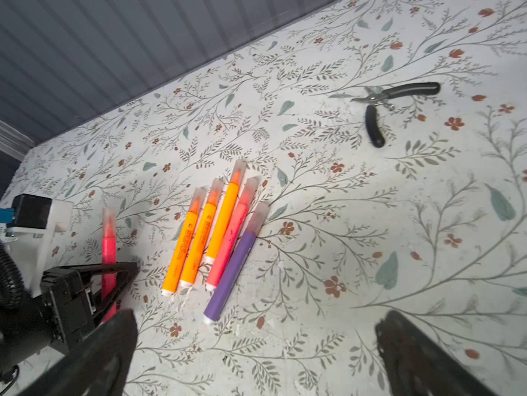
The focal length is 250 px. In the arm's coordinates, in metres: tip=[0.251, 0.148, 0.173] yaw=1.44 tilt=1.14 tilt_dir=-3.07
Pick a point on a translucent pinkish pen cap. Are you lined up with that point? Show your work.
Translucent pinkish pen cap: at (217, 183)
Going straight down, the gripper lands at: (330, 352)
Error right in the picture ≈ -0.120 m
Error up in the picture ≈ 0.190 m
Picture right, in the arm's axes = (cos(yaw), sin(yaw)) = (cos(1.44), sin(1.44)) = (0.130, 0.991)
Picture up, in the arm's axes = (-sin(yaw), cos(yaw)) = (-0.991, 0.130)
Move = error right × picture right + error up × picture up = -0.120 × (0.130, 0.991) + 0.190 × (-0.991, 0.130) = (-0.204, -0.094) m
Goal = tip + move = (0.251, 0.148) + (-0.204, -0.094) = (0.047, 0.054) m
Distance to move = √((-0.204)² + (-0.094)²) = 0.225 m
Lined up (within 0.02 m)? 0.225 ≥ 0.02, so no
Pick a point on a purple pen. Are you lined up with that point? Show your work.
Purple pen: at (212, 312)
Going straight down, the gripper lands at: (330, 352)
Error right in the picture ≈ -0.111 m
Error up in the picture ≈ 0.037 m
Picture right, in the arm's axes = (cos(yaw), sin(yaw)) = (cos(1.44), sin(1.44)) = (0.130, 0.991)
Picture up, in the arm's axes = (-sin(yaw), cos(yaw)) = (-0.991, 0.130)
Move = error right × picture right + error up × picture up = -0.111 × (0.130, 0.991) + 0.037 × (-0.991, 0.130) = (-0.051, -0.105) m
Goal = tip + move = (0.251, 0.148) + (-0.051, -0.105) = (0.200, 0.043) m
Distance to move = √((-0.051)² + (-0.105)²) = 0.117 m
Lined up (within 0.02 m)? 0.117 ≥ 0.02, so no
